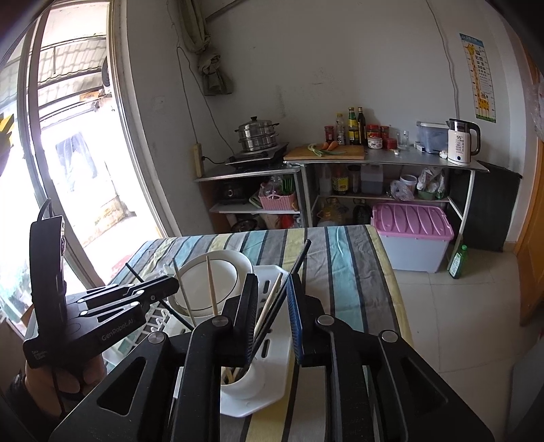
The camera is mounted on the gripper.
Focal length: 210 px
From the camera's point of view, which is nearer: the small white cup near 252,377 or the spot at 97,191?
The small white cup near 252,377.
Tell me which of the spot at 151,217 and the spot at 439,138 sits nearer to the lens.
The spot at 439,138.
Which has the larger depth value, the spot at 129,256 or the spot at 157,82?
The spot at 129,256.
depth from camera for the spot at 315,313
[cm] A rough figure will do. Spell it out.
Nine centimetres.
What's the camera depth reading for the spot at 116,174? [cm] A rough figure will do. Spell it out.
Two hundred forty-seven centimetres.
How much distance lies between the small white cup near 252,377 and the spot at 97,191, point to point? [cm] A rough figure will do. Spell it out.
Three hundred twenty-six centimetres.
